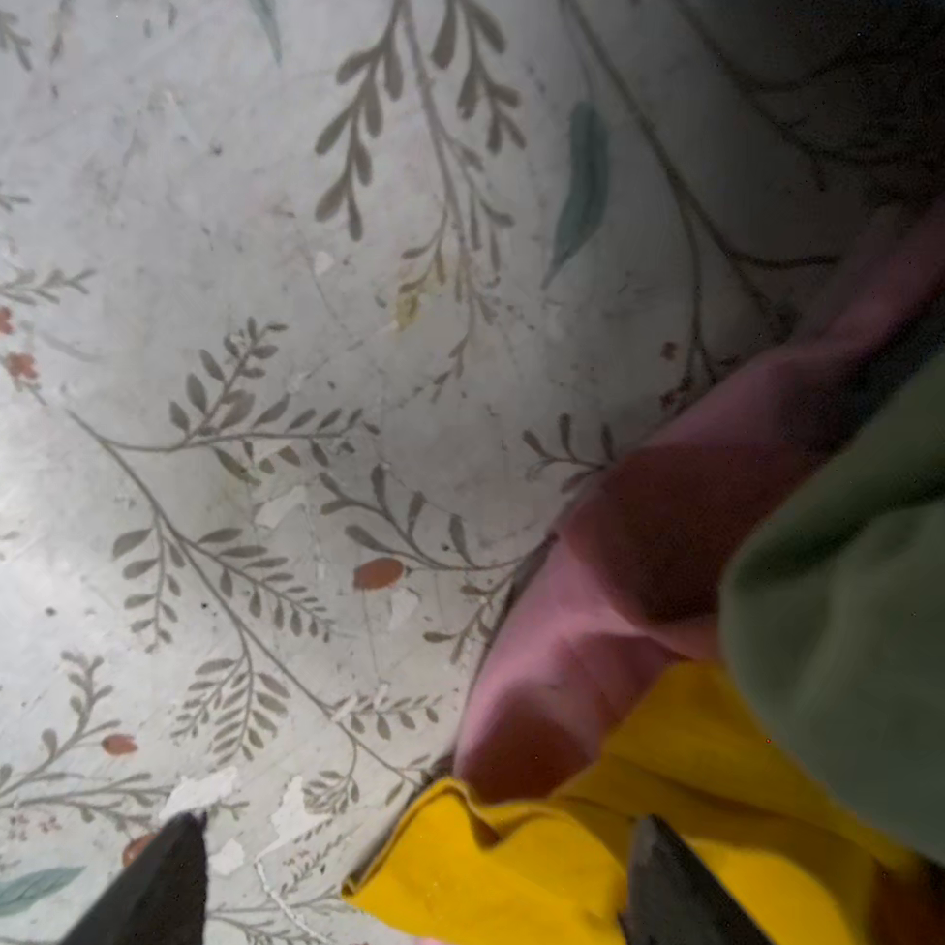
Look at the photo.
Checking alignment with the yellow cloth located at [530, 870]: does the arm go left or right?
Right.
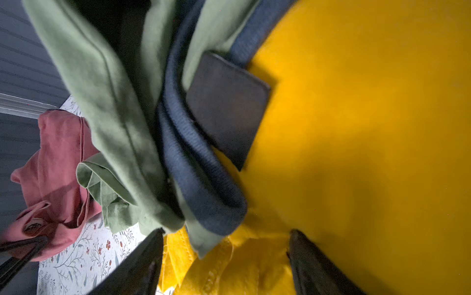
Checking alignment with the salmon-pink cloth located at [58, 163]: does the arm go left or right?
Left.
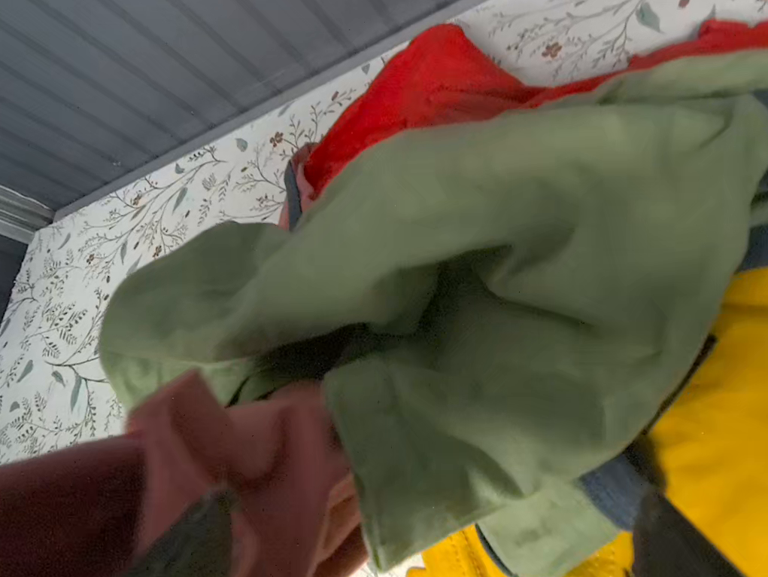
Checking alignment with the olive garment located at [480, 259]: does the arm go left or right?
Right.
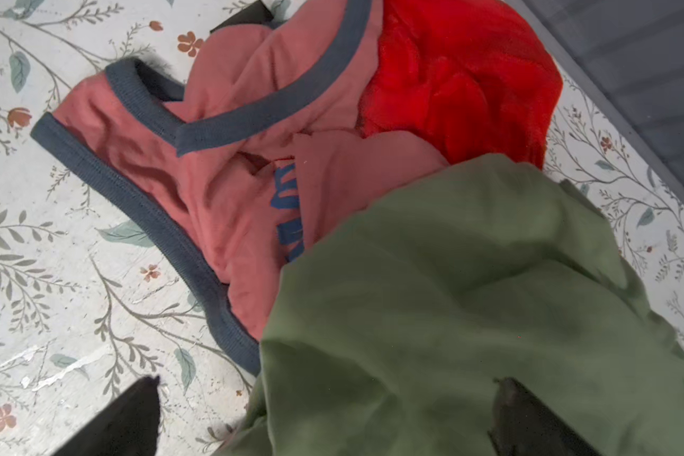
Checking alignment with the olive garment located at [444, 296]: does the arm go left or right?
Right.
